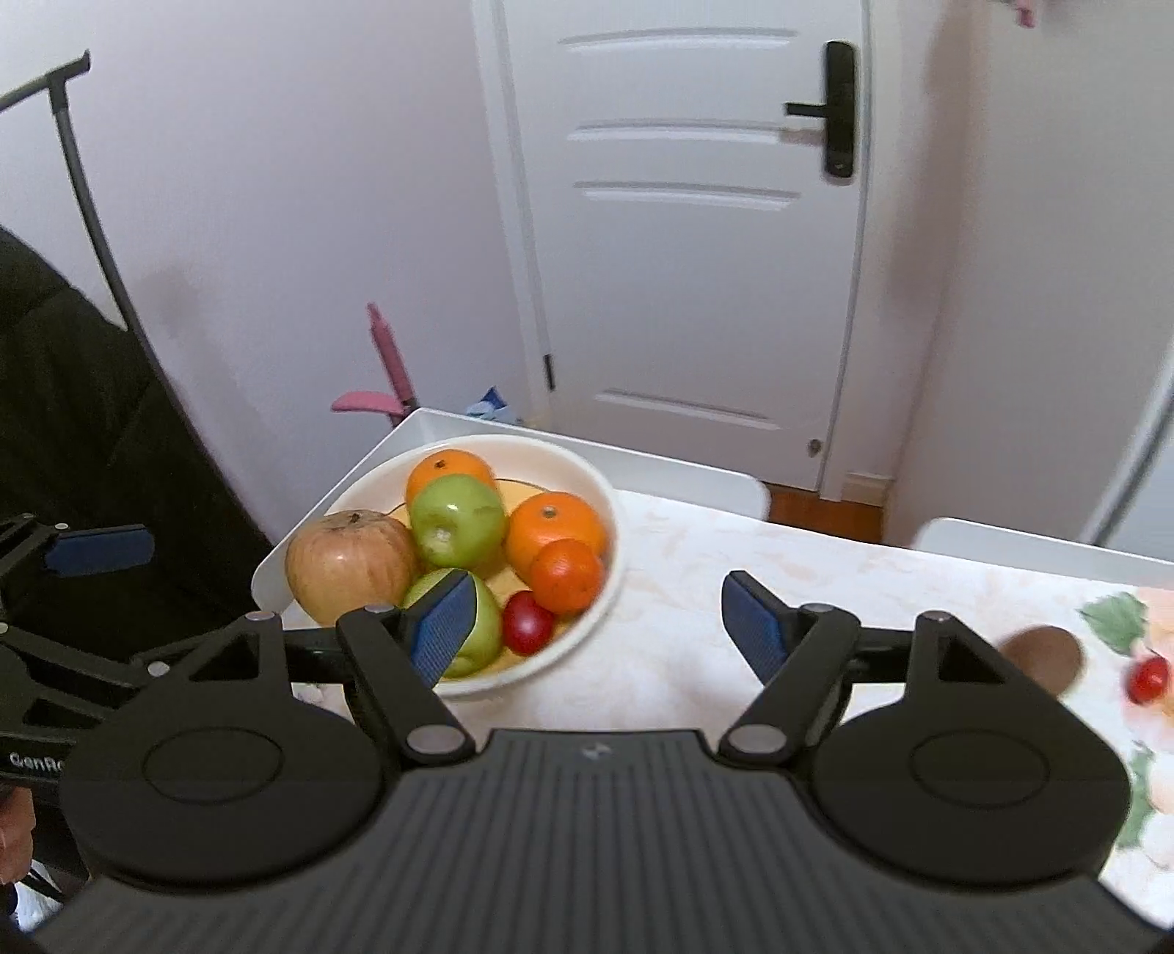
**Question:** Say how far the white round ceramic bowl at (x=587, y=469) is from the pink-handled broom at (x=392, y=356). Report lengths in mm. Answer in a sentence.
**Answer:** The pink-handled broom at (x=392, y=356) lies at a distance from the white round ceramic bowl at (x=587, y=469) of about 299 millimeters.

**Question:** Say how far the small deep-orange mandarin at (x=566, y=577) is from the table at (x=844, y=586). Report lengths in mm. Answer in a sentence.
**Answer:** The table at (x=844, y=586) lies at a distance from the small deep-orange mandarin at (x=566, y=577) of about 172 millimeters.

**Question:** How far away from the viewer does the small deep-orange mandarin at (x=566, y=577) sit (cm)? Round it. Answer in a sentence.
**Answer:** The z-distance from the camera to the small deep-orange mandarin at (x=566, y=577) is 27 centimeters.

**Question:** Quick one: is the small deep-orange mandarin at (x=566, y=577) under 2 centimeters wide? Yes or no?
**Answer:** no

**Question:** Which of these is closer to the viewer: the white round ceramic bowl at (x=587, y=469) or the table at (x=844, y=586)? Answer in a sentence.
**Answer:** The nearer to the camera, of the white round ceramic bowl at (x=587, y=469) and the table at (x=844, y=586), is the table.

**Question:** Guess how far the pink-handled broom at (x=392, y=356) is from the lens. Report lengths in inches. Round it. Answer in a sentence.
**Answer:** The pink-handled broom at (x=392, y=356) appears at a camera distance of 21 inches.

